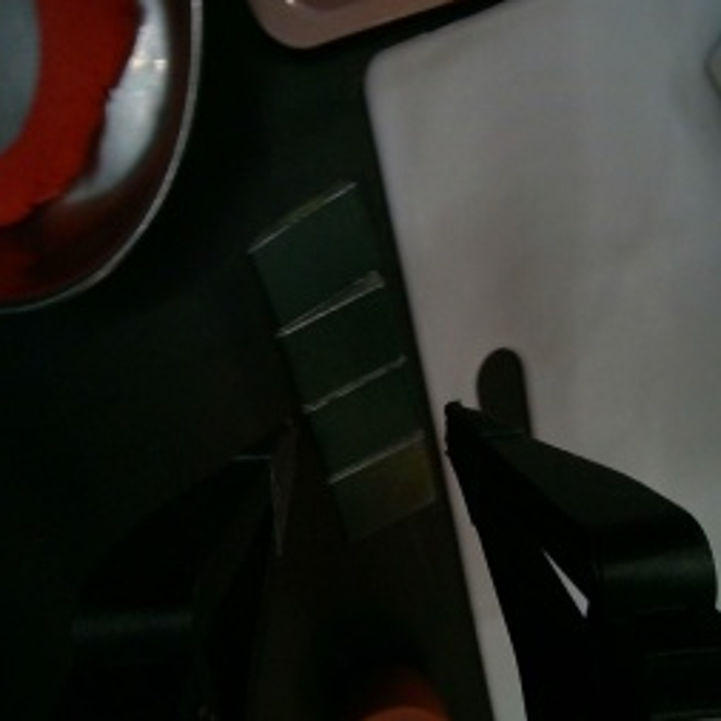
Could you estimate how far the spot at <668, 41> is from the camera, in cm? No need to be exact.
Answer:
I'd say 18 cm.
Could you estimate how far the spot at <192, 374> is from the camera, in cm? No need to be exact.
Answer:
I'd say 19 cm.
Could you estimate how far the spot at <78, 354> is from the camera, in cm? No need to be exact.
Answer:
I'd say 18 cm.
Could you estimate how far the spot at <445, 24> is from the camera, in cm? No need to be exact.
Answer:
I'd say 16 cm.
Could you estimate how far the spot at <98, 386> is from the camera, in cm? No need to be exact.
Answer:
I'd say 18 cm.
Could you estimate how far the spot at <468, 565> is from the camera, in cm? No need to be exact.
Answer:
I'd say 22 cm.
